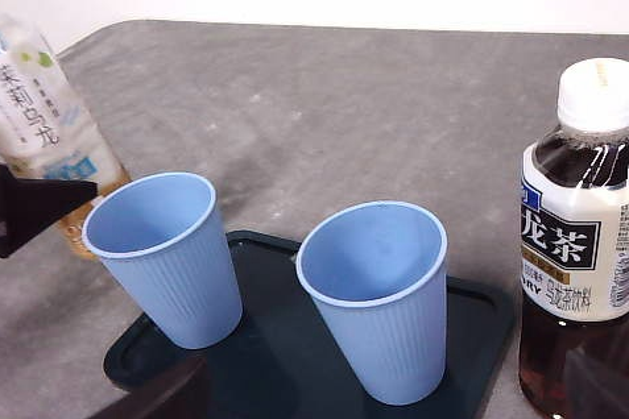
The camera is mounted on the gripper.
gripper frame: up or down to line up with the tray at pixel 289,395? down
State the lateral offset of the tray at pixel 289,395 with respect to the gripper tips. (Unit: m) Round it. 0.06 metres left
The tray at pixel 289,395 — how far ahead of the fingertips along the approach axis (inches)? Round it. about 8 inches
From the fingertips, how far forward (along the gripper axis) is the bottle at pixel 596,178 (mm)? about 118 millimetres
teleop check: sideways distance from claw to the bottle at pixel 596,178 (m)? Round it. 0.08 metres right
